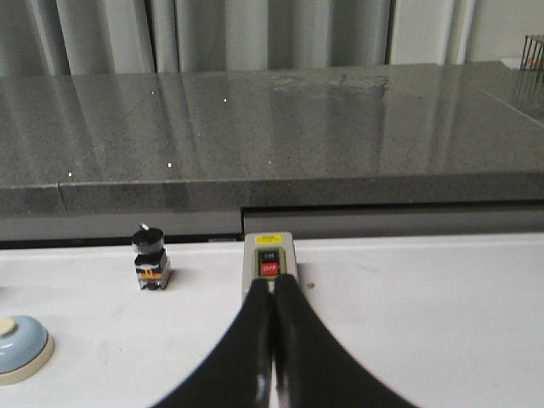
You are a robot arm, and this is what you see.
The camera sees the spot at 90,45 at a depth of 1068 mm.
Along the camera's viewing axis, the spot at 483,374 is 377 mm out.
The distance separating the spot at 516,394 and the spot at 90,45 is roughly 1114 mm.
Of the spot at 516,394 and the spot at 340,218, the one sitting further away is the spot at 340,218.
